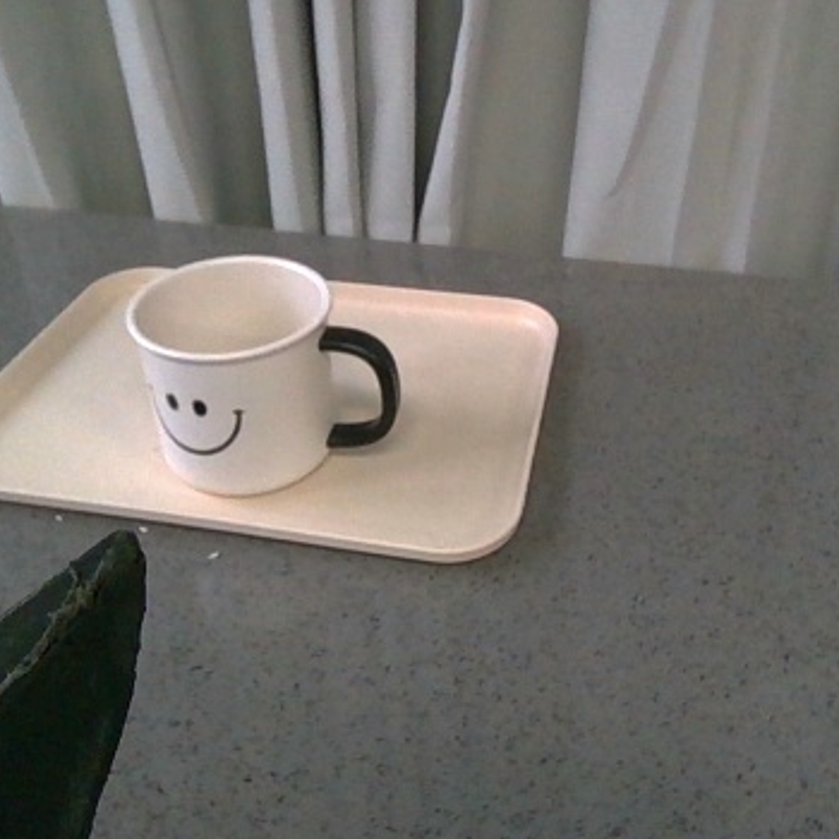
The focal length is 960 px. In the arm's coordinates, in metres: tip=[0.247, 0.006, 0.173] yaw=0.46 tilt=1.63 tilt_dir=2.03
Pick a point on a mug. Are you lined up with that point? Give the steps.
Mug: at (274, 408)
Where the gripper would land if lowered vertically: below the image
Gap right in the image: about -0.096 m
Gap up in the image: about 0.289 m
Image right, in the arm's axes = (cos(yaw), sin(yaw)) = (cos(0.46), sin(0.46)) = (0.896, 0.444)
Image up, in the arm's axes = (-sin(yaw), cos(yaw)) = (-0.444, 0.896)
Move = gap right * image right + gap up * image up = -0.096 * (0.896, 0.444) + 0.289 * (-0.444, 0.896) = (-0.214, 0.216) m
Target = tip + move = (0.247, 0.006) + (-0.214, 0.216) = (0.033, 0.222) m
Distance to move = sqrt((-0.214)^2 + 0.216^2) = 0.304 m
Lined up (within 0.02 m)? 0.304 >= 0.02, so no
